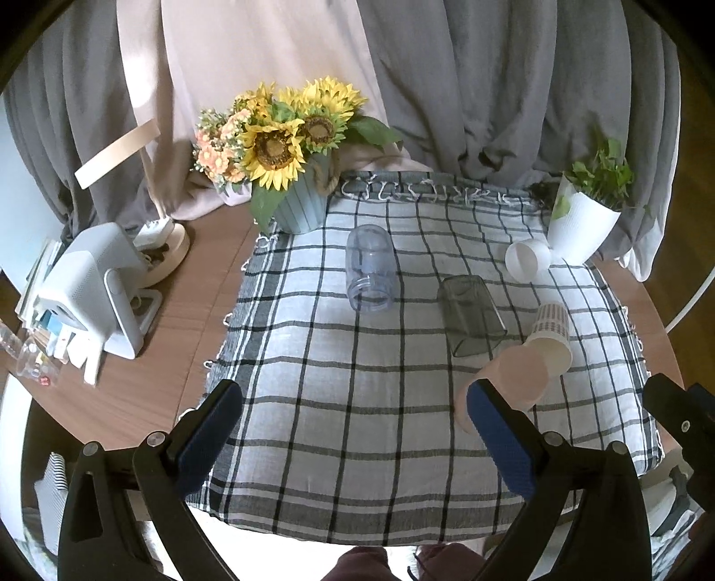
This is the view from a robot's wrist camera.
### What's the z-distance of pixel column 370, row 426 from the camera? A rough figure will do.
11 in

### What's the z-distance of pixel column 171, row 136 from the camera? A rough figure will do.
18 in

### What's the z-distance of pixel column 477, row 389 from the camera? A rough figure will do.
4 in

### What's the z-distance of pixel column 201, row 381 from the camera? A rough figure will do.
13 in

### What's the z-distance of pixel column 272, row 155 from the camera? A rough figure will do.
12 in

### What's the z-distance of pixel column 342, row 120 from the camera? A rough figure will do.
13 in

